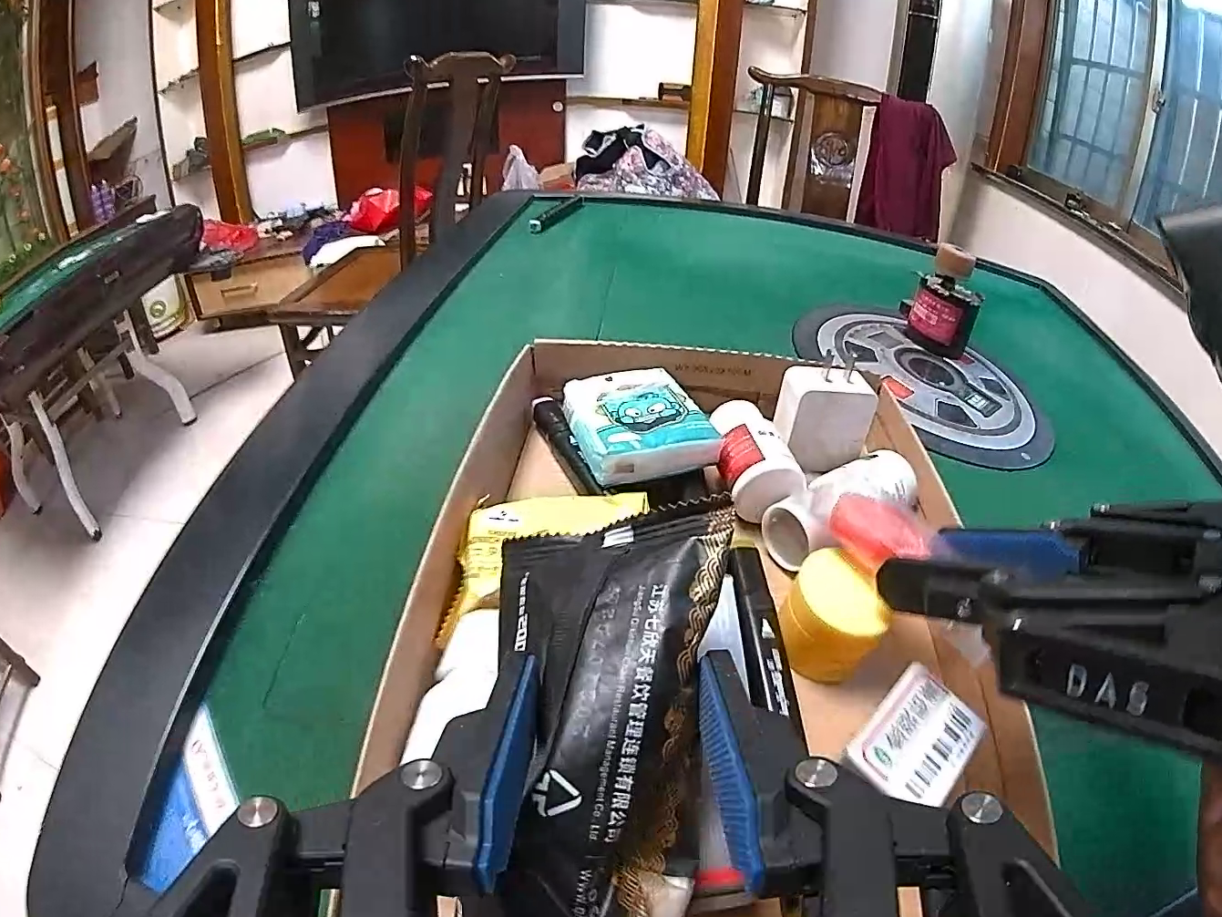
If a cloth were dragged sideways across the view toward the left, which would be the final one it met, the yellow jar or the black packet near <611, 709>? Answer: The black packet
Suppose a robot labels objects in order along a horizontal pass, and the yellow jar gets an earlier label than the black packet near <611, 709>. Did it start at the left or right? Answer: Right
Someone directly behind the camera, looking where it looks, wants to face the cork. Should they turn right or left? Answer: Right
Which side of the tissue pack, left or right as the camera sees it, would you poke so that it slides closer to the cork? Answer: Left
